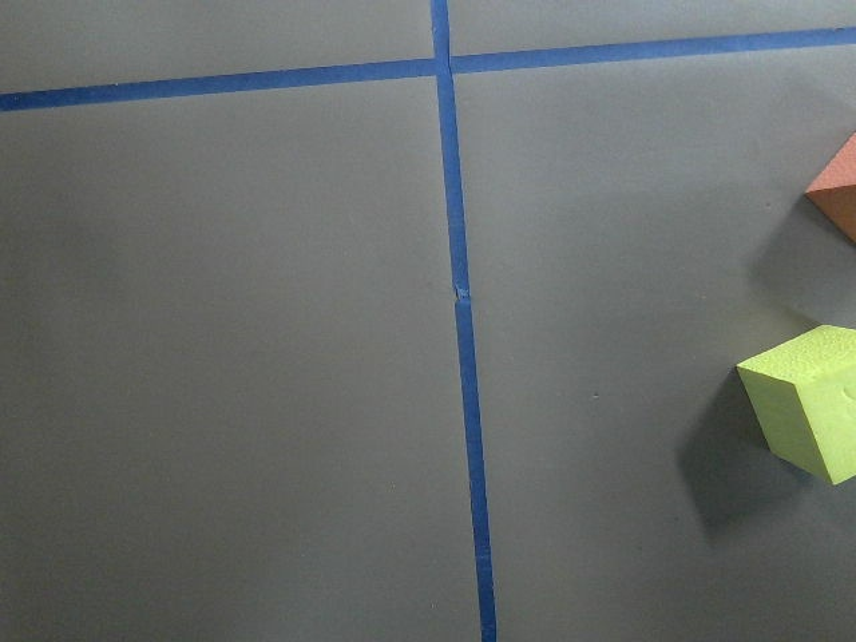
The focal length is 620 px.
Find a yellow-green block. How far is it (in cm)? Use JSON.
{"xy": [800, 381], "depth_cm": 32.4}
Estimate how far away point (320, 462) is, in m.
0.380
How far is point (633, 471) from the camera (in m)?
0.386
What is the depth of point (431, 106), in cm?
36.3
